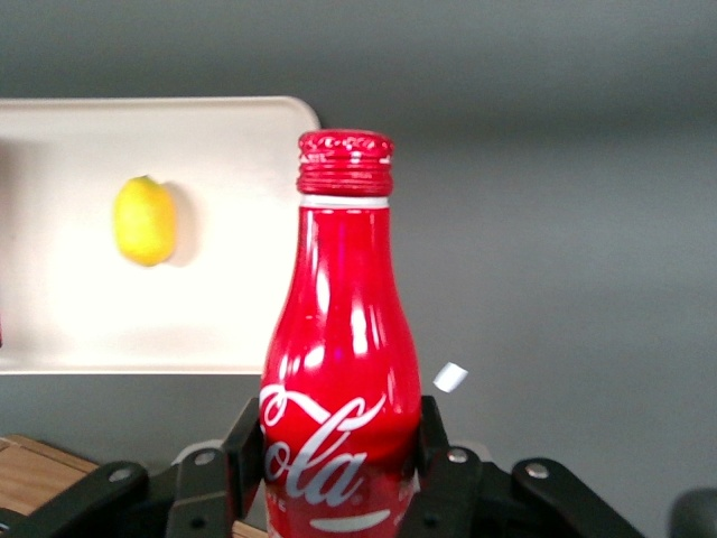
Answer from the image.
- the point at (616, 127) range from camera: 418 millimeters
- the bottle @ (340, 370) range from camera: 111 millimeters
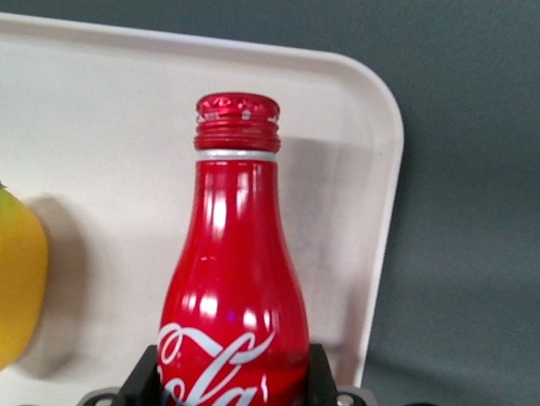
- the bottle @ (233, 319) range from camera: 116 millimeters
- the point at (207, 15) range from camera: 197 millimeters
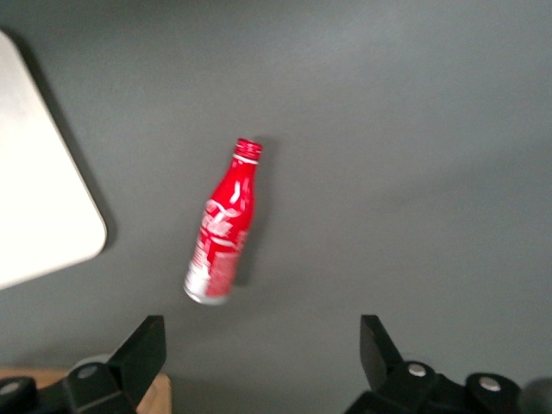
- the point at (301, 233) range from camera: 404 millimeters
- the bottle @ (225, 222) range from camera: 345 millimeters
